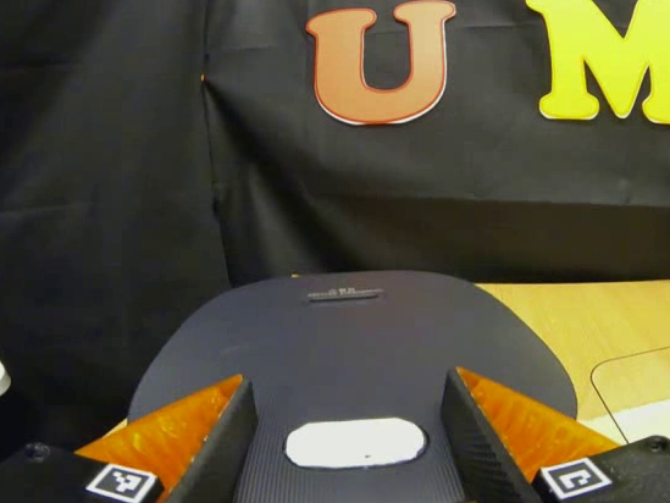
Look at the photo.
<question>For this image, determine the depth of the rice cooker @ (350, 366). Give it in metres. Tell me briefly.</question>
<answer>That's 0.177 m.</answer>
<question>What depth would a depth sensor at the camera report for the pale oval button @ (355, 442) in metres? Tell me briefly.</question>
<answer>0.127 m from the camera.</answer>
<question>What's the straight distance from the rice cooker @ (350, 366) over to the point at (435, 487) in metres? Tell me briefly.</question>
<answer>~0.083 m</answer>
<question>Can you estimate how far the point at (561, 289) is from the pale oval button @ (355, 442) in metres? Tell me briefly.</question>
<answer>Close to 0.636 m.</answer>
<question>Which of the two, the point at (480, 253) or the point at (616, 336), is further from the camera? Tell me briefly.</question>
<answer>It's the point at (480, 253).</answer>
<question>farther from camera: the point at (435, 487) than the point at (601, 394)? Yes or no?</question>
<answer>No.</answer>
